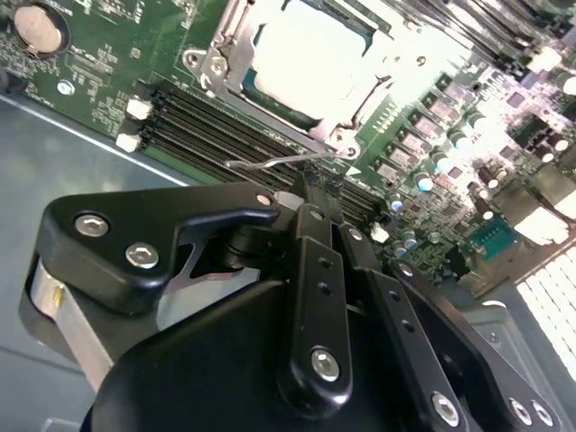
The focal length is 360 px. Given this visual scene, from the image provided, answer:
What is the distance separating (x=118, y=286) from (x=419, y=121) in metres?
0.161

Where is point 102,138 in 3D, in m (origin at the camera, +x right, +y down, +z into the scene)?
(-0.102, -0.042, 0.196)

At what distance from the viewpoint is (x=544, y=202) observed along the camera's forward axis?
18.8cm

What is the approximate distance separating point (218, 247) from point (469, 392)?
76 millimetres

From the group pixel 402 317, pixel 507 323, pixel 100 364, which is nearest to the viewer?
pixel 100 364

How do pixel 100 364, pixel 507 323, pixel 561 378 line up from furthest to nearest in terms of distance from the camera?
pixel 507 323, pixel 561 378, pixel 100 364

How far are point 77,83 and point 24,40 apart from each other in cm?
2.6

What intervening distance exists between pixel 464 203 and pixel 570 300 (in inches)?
2.80

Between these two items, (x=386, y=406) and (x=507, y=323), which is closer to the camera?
(x=386, y=406)

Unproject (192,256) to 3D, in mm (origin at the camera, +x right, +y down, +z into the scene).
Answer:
(-25, 11, 96)

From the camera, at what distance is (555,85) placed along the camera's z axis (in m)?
0.171

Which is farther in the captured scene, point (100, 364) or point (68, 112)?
point (68, 112)

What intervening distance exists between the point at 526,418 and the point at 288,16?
158 millimetres

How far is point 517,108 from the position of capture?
17.9cm

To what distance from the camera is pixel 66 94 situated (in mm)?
185

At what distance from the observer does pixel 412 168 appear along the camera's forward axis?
0.202 metres

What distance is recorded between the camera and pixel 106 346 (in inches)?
2.48

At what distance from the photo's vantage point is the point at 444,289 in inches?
9.63

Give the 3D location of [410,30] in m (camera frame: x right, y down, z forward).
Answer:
(0.056, -0.083, 0.159)

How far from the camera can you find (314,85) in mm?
169

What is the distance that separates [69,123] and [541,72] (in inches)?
9.06

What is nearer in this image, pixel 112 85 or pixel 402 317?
pixel 402 317

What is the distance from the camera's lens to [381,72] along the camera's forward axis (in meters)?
0.167
